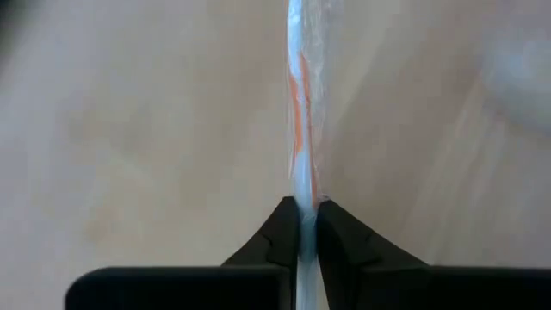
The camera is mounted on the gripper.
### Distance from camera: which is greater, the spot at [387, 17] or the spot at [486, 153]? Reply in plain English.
It's the spot at [387, 17].

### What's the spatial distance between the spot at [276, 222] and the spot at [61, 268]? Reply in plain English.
They're about 18.1 centimetres apart.

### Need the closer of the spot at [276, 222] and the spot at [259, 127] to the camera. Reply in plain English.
I'd say the spot at [276, 222].

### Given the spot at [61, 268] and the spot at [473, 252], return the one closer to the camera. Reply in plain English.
The nearer one is the spot at [473, 252].

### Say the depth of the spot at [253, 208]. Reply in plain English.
It's 15.0 centimetres away.

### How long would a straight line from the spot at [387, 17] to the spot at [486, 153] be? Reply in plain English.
I get 8.2 centimetres.

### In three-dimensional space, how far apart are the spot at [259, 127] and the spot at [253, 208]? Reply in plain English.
4.5 centimetres

